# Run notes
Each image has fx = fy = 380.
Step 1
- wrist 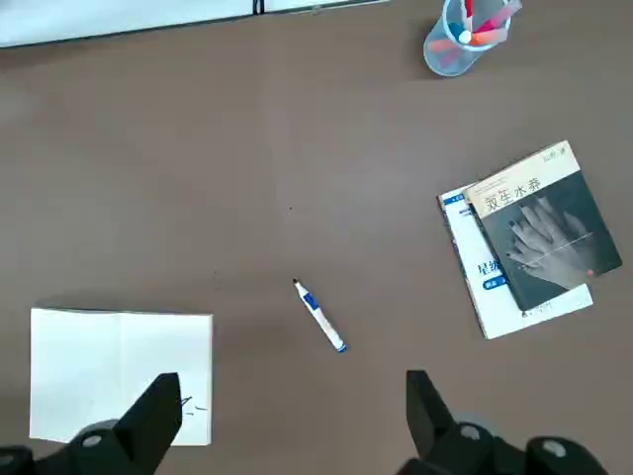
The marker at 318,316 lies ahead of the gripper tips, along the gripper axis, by 431 mm.
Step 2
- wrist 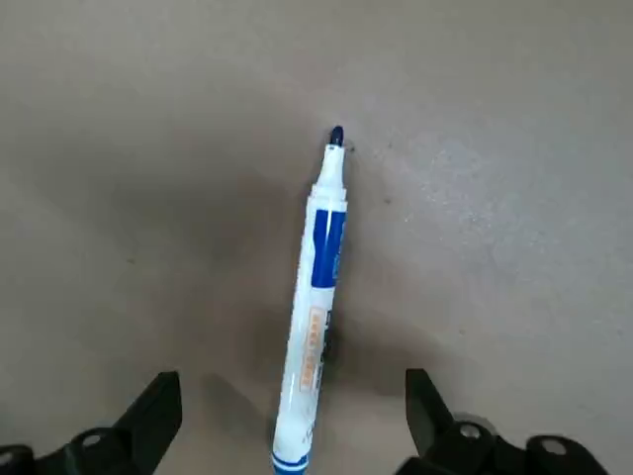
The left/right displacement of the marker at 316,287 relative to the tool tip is 8 mm to the right.
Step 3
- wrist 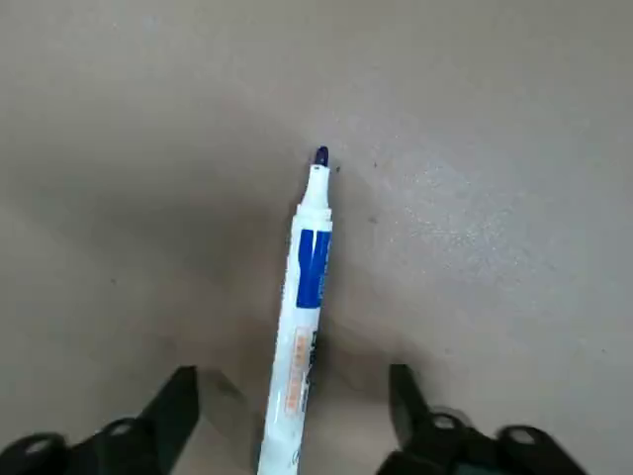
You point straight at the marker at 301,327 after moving 3 mm to the right and 25 mm up.
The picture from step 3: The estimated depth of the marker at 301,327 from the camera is 139 mm.
